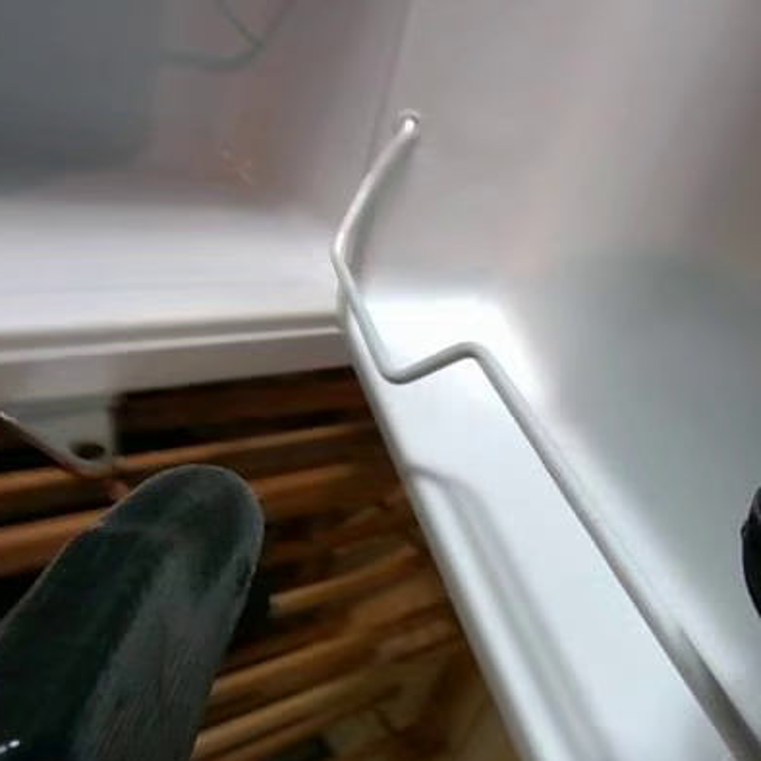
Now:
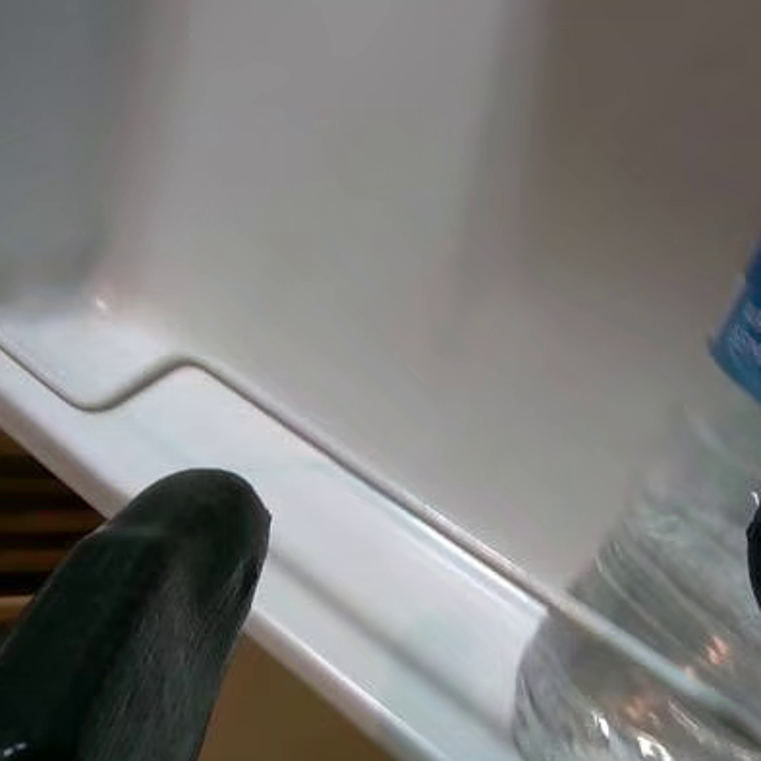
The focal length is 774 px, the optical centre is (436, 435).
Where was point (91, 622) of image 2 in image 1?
on the gripper
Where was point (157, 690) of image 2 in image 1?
on the gripper
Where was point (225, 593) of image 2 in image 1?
on the gripper
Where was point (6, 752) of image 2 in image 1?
on the gripper
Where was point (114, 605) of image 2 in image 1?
on the gripper
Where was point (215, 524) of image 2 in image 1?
on the gripper
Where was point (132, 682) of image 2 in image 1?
on the gripper
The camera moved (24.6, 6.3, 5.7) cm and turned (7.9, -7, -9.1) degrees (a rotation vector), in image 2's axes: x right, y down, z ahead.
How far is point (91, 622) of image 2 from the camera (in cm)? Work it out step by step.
Same point in image 1: it moves with the camera, so can't triangulate
Depth by eye ≈ 6.4 cm
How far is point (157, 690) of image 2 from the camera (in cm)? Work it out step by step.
Same point in image 1: it moves with the camera, so can't triangulate
Depth by eye ≈ 7.0 cm
